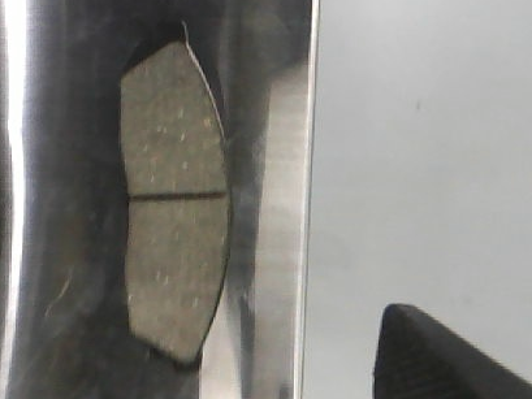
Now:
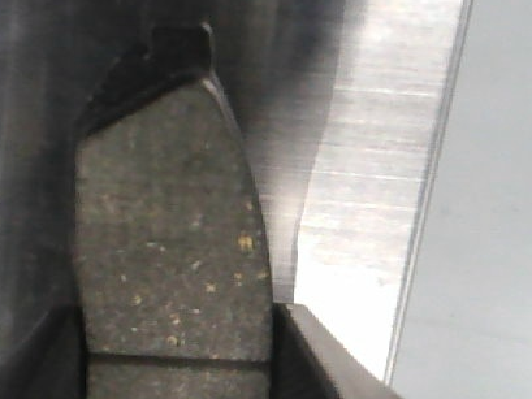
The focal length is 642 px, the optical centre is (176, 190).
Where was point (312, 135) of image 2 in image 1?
[246, 82]
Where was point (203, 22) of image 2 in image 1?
[182, 21]
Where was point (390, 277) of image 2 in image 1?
[304, 168]
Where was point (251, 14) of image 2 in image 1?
[206, 16]
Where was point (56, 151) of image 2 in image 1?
[101, 103]
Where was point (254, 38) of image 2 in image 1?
[208, 29]
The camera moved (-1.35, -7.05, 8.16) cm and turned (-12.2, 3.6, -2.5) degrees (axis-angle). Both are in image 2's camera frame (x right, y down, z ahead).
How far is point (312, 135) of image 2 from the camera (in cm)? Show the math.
Match in image 1: (246, 82)
Lens distortion: small
Without the rotation = (246, 82) rotated by (12.2, -3.6, 2.5) degrees = (216, -63)
Parallax in y = -63 - 135 = -198 px
Pixels from centre = -63 - 190 = -253 px
Depth = (focal length * move down - pixels from centre * move ahead) / parallax = (642 * (-7.05) - (-253) * 8.16) / (-198) = (-4526.1 - (-2064.48)) / (-198) = -2461.62 / (-198) = 12.4 cm
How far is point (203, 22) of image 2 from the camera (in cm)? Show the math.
Match in image 1: (182, 21)
Lens distortion: small
Without the rotation = (182, 21) rotated by (12.2, -3.6, 2.5) degrees = (151, -137)
Parallax in y = -137 - 22 = -159 px
Pixels from centre = -137 - 190 = -327 px
Depth = (focal length * move down - pixels from centre * move ahead) / parallax = (642 * (-7.05) - (-327) * 8.16) / (-159) = (-4526.1 - (-2668.32)) / (-159) = -1857.78 / (-159) = 11.7 cm
